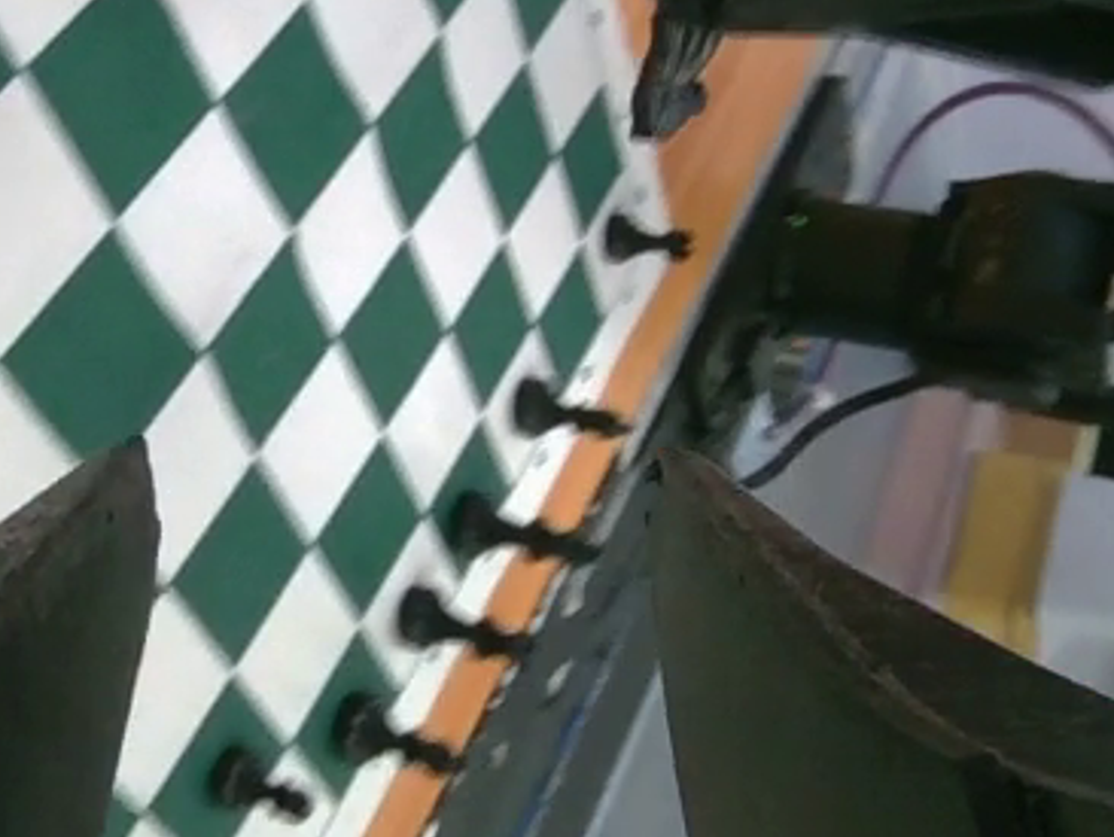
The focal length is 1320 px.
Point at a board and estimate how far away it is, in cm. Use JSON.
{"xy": [241, 254], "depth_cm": 28.8}
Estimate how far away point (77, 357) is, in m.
0.253
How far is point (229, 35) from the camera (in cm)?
27.5
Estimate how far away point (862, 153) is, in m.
0.676
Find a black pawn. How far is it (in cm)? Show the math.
Position in the image: (241, 780)
Endpoints: (210, 771), (305, 792)
Size in pixels = √((305 − 210)² + (792 − 771)²) = 97 px
True size ≈ 2.3 cm
Depth = focal length × true size / size in pixels = 1320 × 2.3 / 97 = 31.3 cm
